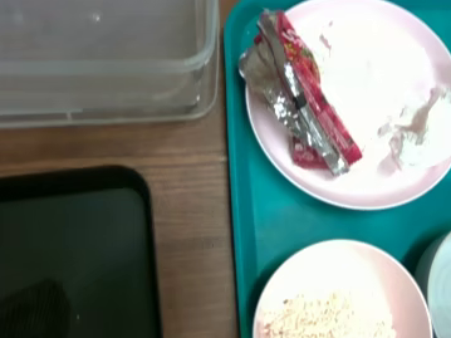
<question>Can you tell if the plate seen at column 393, row 63 is to the right of your hand?
A. Yes
B. No</question>
<answer>A</answer>
<question>Tell me if the white tissue is on the right or left side of the gripper as shown in the photo.
A. right
B. left</question>
<answer>A</answer>
<question>On the screen, which way vertically is the white tissue from the plate seen at column 393, row 63? Up or down?
A. down
B. up</question>
<answer>A</answer>
<question>i'm wondering: would 10 cm forward take the fingertips past the plate seen at column 393, row 63?
A. No
B. Yes</question>
<answer>A</answer>
